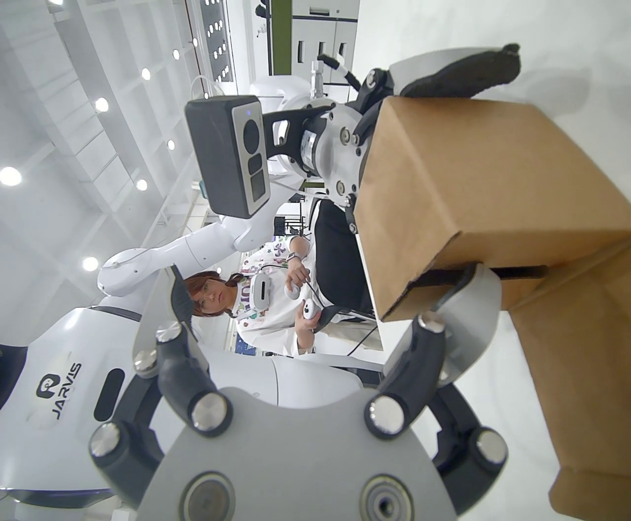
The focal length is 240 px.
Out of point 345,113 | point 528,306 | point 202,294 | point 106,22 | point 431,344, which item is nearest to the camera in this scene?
point 431,344

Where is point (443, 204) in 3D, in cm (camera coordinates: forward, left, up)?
(7.3, -4.3, 1.3)

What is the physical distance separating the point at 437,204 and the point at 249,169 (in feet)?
0.373

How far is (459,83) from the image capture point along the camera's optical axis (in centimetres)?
10.1

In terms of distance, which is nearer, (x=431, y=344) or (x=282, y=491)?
(x=282, y=491)

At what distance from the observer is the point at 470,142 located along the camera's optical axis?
3.44 inches

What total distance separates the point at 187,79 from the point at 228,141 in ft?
25.440

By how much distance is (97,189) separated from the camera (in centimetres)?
400.8

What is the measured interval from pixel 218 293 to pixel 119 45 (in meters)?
5.872

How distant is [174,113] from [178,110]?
0.183 metres

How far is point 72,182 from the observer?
3708 mm

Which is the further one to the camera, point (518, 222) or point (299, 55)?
point (299, 55)

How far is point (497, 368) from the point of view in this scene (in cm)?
13.8

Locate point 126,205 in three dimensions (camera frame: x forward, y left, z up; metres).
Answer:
(4.598, 3.662, 0.821)

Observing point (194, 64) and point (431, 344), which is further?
point (194, 64)

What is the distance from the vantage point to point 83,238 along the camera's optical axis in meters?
3.901

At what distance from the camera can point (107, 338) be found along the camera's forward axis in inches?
13.74

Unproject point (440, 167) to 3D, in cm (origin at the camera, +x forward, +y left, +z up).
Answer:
(8.0, -4.7, 2.8)

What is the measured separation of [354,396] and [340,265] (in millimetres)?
673

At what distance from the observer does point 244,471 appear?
45 millimetres

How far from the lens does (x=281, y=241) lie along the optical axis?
3.428 ft

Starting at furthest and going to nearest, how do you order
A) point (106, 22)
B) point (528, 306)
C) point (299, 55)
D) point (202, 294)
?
point (106, 22) → point (299, 55) → point (202, 294) → point (528, 306)

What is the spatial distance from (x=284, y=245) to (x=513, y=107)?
942 mm
